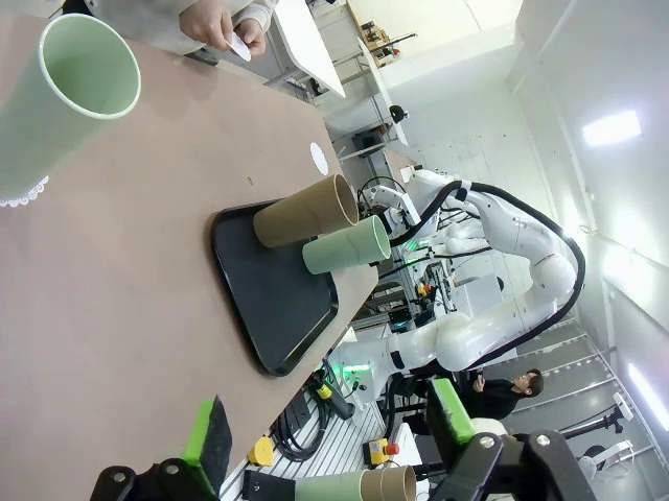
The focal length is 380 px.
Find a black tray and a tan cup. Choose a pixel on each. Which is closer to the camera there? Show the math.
Black tray: pixel (284, 305), depth ≈ 63.8 cm
Tan cup: pixel (321, 209), depth ≈ 55.2 cm
Depths: 55.2 < 63.8
Closer: tan cup
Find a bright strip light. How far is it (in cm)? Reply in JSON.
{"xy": [617, 127], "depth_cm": 240.8}
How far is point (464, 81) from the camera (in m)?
4.123
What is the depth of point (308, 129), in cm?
102.1
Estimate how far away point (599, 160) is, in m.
2.908
